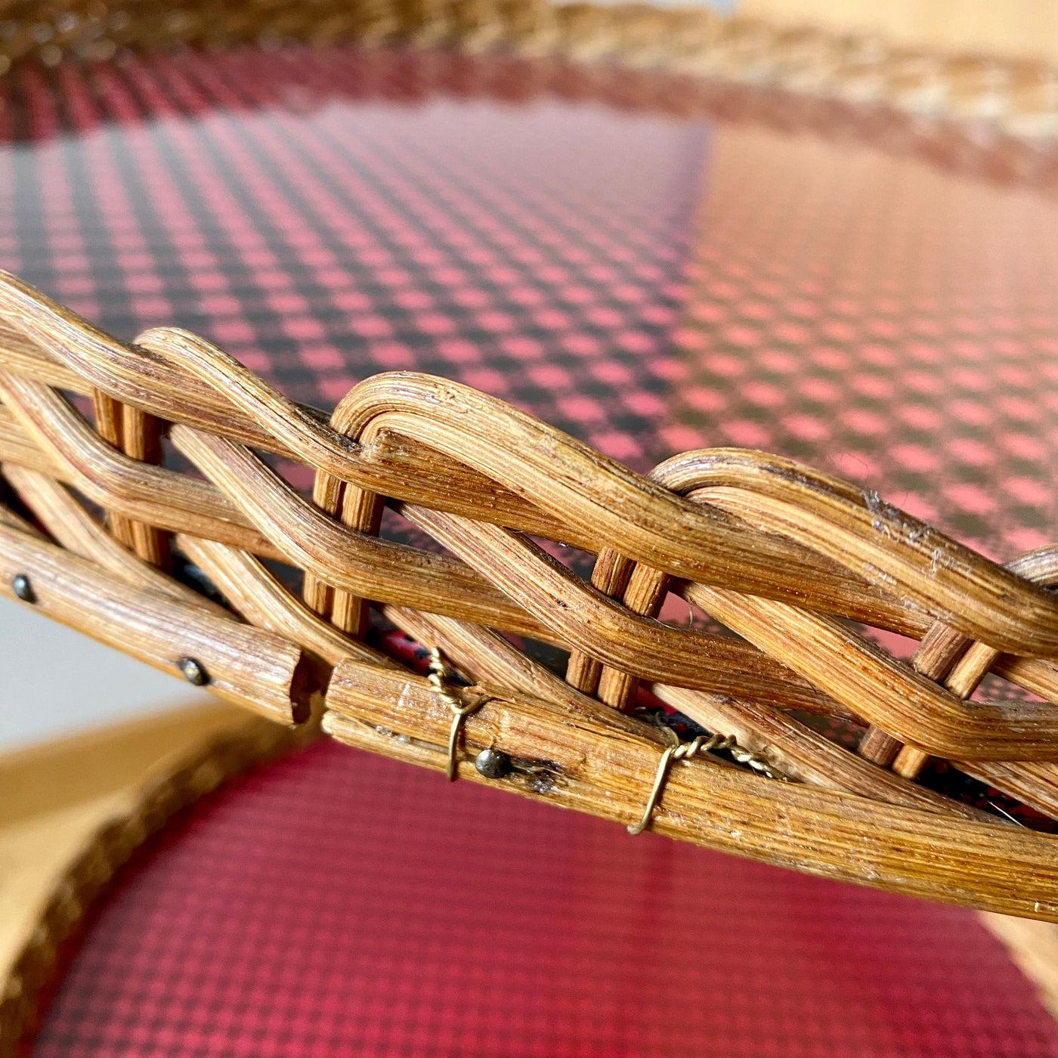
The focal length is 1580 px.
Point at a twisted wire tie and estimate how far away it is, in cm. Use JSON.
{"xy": [690, 753], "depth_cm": 16.5}
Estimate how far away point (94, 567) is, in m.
0.19
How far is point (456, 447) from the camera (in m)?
0.15
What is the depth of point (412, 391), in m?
0.15
